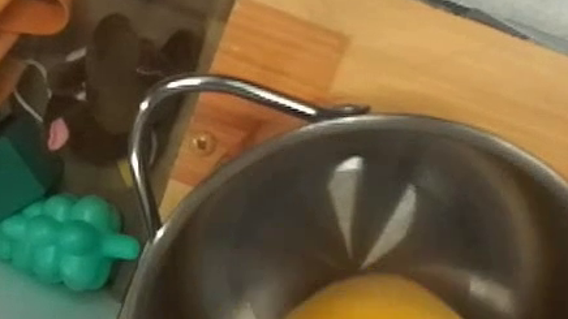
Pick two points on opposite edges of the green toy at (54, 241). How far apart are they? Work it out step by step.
Real size: about 4.1 cm
Opposite edges: (45, 199), (65, 285)
Size in the image = sqrt((65 - 45)^2 + (285 - 199)^2) = 88 px
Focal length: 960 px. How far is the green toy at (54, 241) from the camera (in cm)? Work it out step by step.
Distance = focal length * real size / size in the image = 960 * 4.1 / 88 = 44.7 cm
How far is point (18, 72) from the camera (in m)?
0.396
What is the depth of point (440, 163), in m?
0.261
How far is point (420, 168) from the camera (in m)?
0.267
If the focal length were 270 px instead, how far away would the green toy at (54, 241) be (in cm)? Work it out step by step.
Distance = focal length * real size / size in the image = 270 * 4.1 / 88 = 12.6 cm
